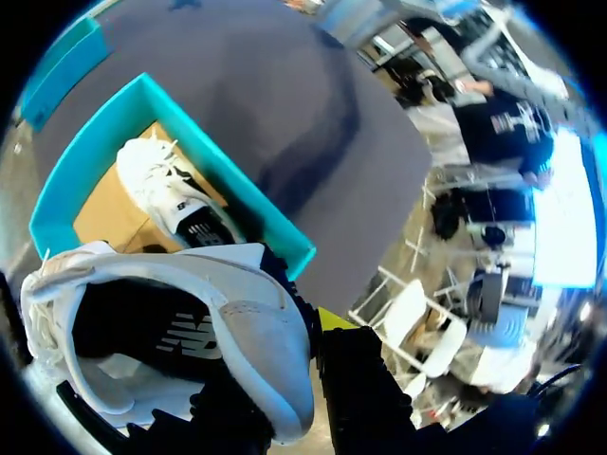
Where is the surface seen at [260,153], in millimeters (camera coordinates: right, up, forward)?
(-81, 154, 363)

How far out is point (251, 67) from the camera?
0.35 meters

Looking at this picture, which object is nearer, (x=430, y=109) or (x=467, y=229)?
(x=430, y=109)

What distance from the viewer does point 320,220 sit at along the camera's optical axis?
41.5cm

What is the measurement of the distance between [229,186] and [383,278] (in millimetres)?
1546

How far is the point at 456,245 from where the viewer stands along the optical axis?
7.210 ft

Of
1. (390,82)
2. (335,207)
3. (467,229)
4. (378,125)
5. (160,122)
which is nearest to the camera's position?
(160,122)

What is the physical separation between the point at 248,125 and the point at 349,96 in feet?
1.03

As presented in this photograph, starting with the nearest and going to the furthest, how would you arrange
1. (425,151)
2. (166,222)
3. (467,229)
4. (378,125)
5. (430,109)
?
(166,222), (378,125), (425,151), (430,109), (467,229)

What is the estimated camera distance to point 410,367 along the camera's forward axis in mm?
1769

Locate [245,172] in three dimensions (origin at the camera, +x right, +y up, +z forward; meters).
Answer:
(-0.106, 0.112, 0.352)

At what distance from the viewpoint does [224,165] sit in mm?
210

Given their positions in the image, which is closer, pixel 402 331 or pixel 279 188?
pixel 279 188

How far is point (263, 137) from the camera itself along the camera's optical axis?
0.36 metres

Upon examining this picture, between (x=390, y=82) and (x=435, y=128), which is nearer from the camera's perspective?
(x=435, y=128)

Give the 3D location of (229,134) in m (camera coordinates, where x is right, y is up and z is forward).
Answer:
(-0.139, 0.190, 0.338)

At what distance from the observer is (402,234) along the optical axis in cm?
164.4

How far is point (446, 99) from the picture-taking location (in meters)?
1.26

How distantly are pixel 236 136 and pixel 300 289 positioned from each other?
1.081ft

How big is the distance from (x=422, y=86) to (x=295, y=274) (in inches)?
97.04

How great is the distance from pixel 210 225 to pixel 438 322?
249.8cm

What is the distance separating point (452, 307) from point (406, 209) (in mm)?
2524

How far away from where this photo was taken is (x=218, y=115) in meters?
0.33
